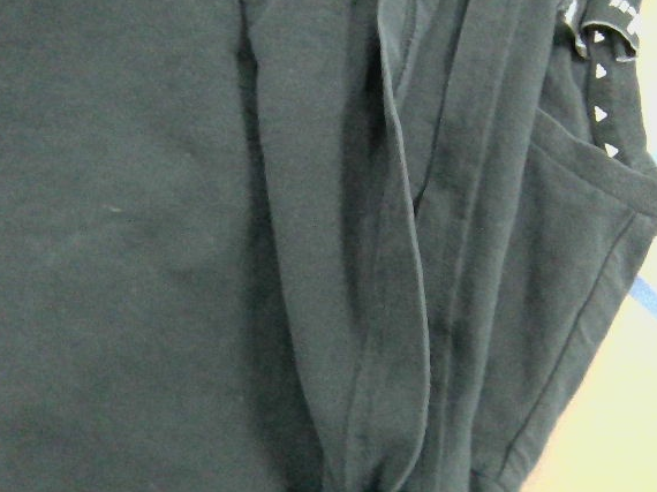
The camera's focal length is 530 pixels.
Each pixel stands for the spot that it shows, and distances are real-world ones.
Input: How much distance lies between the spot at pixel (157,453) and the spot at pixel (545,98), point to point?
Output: Roughly 20.1 centimetres in a straight line.
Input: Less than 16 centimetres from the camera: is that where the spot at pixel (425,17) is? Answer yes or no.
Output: no
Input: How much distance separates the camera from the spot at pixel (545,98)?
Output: Roughly 22.5 centimetres.
